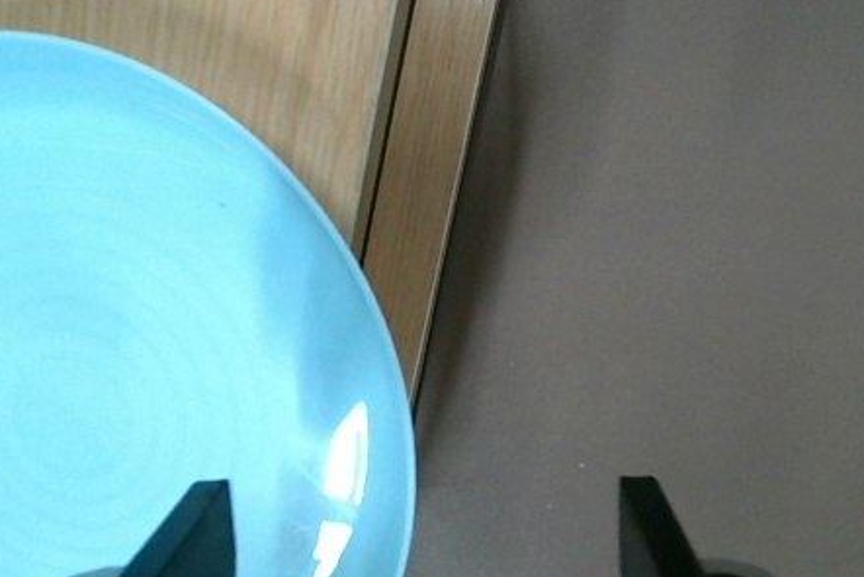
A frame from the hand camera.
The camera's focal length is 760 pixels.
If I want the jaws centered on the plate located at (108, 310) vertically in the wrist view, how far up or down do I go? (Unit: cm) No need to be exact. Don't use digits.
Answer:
four centimetres up
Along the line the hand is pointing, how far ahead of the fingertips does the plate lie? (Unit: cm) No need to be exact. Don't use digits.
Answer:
two centimetres
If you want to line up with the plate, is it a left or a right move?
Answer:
left
